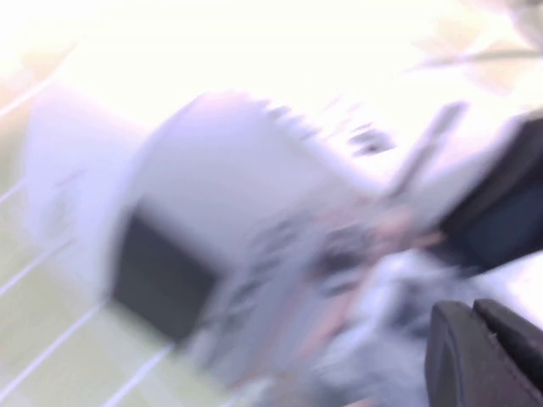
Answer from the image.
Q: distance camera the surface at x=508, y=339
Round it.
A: 9 cm.
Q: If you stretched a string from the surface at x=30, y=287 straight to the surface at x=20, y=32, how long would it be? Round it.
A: 17 cm.
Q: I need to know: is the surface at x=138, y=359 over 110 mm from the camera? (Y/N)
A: Y.
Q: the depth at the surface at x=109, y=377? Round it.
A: 26 cm.
